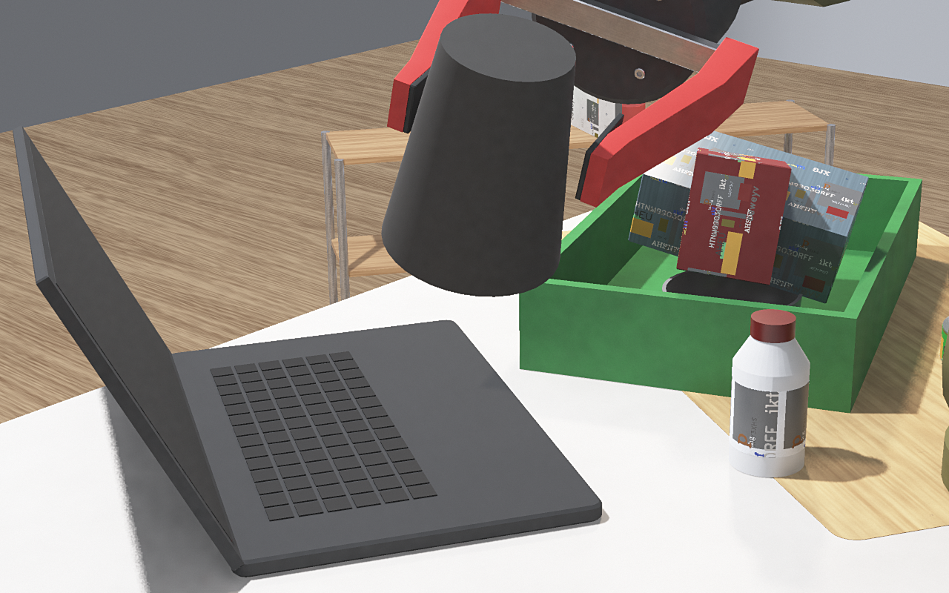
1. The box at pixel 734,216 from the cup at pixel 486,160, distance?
~72.0 cm
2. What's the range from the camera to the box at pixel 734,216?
~127.0 cm
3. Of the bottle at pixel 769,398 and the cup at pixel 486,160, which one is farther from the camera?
the bottle
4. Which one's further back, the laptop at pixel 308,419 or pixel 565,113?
the laptop at pixel 308,419
